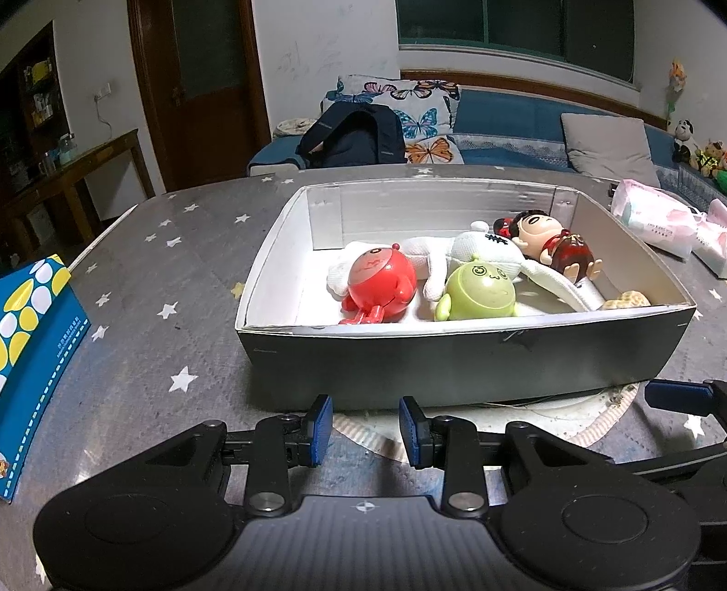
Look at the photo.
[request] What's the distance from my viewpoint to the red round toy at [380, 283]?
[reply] The depth is 8.6 inches.
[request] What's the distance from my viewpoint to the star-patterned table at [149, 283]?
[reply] The depth is 13.0 inches.
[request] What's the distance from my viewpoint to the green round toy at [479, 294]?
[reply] The depth is 7.8 inches.
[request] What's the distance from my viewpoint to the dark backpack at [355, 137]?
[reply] The depth is 46.8 inches.
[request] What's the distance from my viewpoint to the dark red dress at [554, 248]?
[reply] The depth is 9.3 inches.
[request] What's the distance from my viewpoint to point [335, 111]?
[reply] The depth is 42.4 inches.
